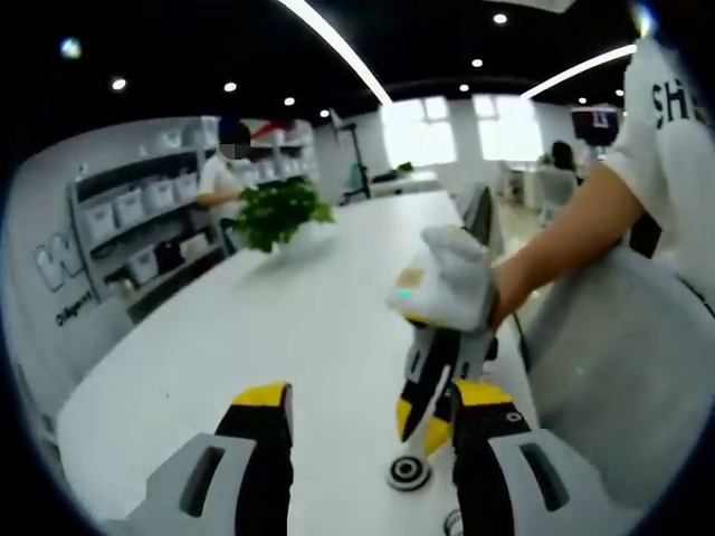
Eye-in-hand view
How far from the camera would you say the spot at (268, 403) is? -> That's 8.3 cm.
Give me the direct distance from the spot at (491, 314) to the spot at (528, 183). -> Somewhere around 475.5 cm.
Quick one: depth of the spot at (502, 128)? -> I'd estimate 370.0 cm.
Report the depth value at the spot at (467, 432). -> Roughly 6.4 cm.
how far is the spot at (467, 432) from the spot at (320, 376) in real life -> Best guess: 29.6 cm.
